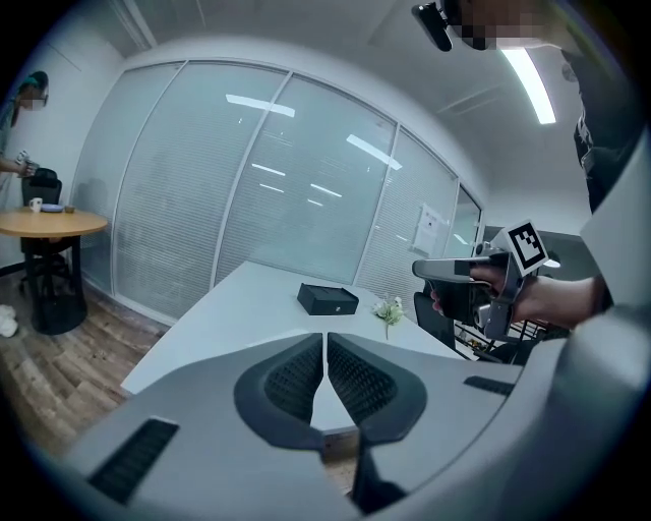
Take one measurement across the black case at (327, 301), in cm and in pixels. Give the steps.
Actual size ≈ 28.6 cm
Opposite edges: (297, 297), (357, 305)
Size in pixels = √((357 - 297)² + (305 - 297)²) = 61 px
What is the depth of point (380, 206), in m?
1.349
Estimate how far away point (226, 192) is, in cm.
95.2
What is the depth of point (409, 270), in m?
1.595
